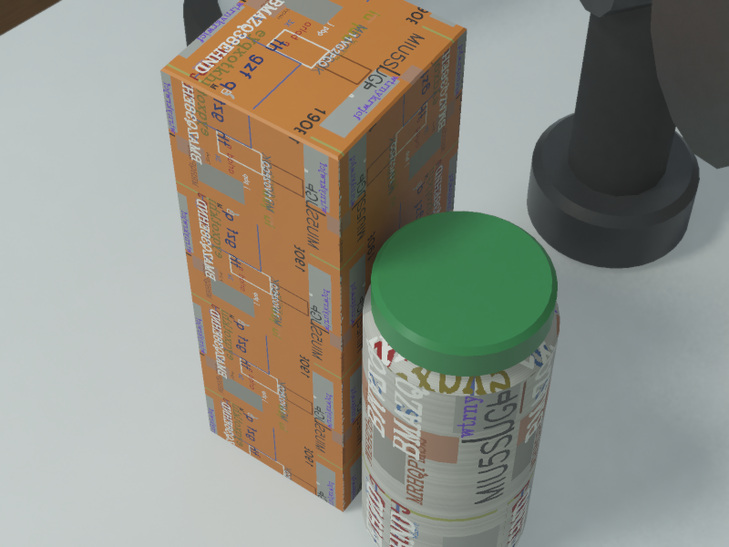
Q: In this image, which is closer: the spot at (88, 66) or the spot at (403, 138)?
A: The spot at (403, 138)
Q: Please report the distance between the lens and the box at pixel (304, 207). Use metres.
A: Approximately 0.461 metres
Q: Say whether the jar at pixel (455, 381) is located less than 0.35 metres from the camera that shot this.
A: No
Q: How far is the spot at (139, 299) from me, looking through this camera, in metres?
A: Approximately 0.661 metres
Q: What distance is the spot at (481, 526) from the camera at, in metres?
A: Approximately 0.539 metres
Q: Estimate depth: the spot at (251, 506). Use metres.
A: Approximately 0.594 metres
